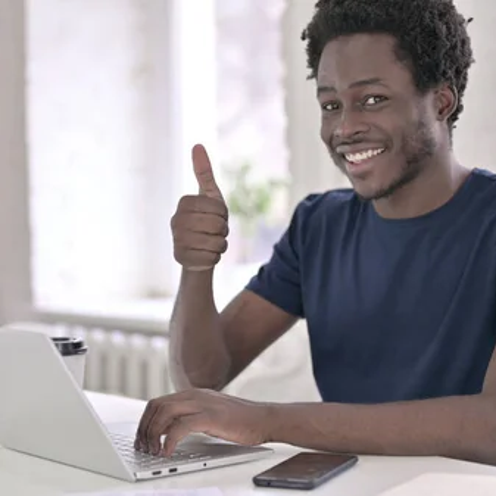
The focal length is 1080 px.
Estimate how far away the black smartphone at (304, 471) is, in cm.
110.1
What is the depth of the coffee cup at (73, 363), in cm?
135.3
